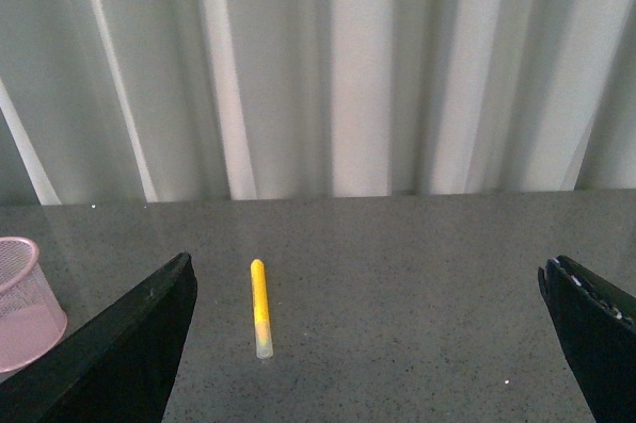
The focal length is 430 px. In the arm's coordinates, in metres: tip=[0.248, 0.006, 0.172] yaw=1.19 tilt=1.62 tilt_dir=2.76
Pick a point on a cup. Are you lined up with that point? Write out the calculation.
Cup: pixel (18, 291)
Spot straight below the gripper: below the picture
Error right in the picture ≈ -0.290 m
Error up in the picture ≈ 0.207 m
Picture right, in the arm's axes = (cos(yaw), sin(yaw)) = (cos(1.19), sin(1.19)) = (0.372, 0.928)
Picture up, in the arm's axes = (-sin(yaw), cos(yaw)) = (-0.928, 0.372)
Move = error right * picture right + error up * picture up = -0.290 * (0.372, 0.928) + 0.207 * (-0.928, 0.372) = (-0.300, -0.192) m
Target = tip + move = (0.248, 0.006) + (-0.300, -0.192) = (-0.052, -0.186) m
Length of the move = sqrt((-0.300)^2 + (-0.192)^2) = 0.356 m
Lined up (within 0.02 m)? 0.356 >= 0.02, so no
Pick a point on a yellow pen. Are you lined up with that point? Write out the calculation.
Yellow pen: pixel (259, 308)
Spot straight below the gripper: below the picture
Error right in the picture ≈ -0.088 m
Error up in the picture ≈ 0.261 m
Picture right, in the arm's axes = (cos(yaw), sin(yaw)) = (cos(1.19), sin(1.19)) = (0.372, 0.928)
Picture up, in the arm's axes = (-sin(yaw), cos(yaw)) = (-0.928, 0.372)
Move = error right * picture right + error up * picture up = -0.088 * (0.372, 0.928) + 0.261 * (-0.928, 0.372) = (-0.275, 0.015) m
Target = tip + move = (0.248, 0.006) + (-0.275, 0.015) = (-0.027, 0.021) m
Length of the move = sqrt((-0.275)^2 + 0.015^2) = 0.275 m
Lined up (within 0.02 m)? 0.275 >= 0.02, so no
